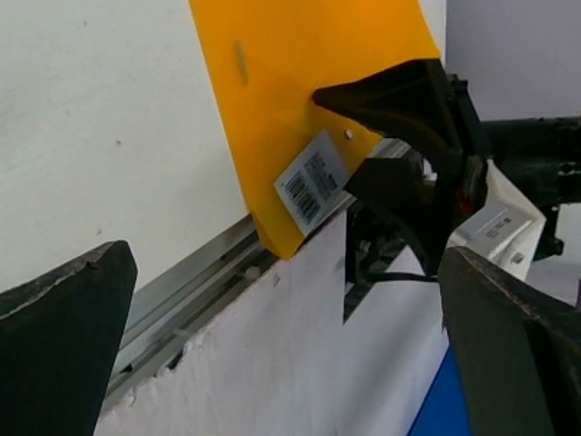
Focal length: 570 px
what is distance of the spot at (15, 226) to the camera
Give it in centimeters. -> Maybe 20 cm.
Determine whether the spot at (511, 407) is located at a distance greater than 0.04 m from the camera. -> Yes
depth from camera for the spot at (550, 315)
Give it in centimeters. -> Somewhere near 9 cm.
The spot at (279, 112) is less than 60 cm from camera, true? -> Yes
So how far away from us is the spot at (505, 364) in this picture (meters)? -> Approximately 0.10 m.
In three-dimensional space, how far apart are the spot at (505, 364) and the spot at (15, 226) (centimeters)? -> roughly 17 cm
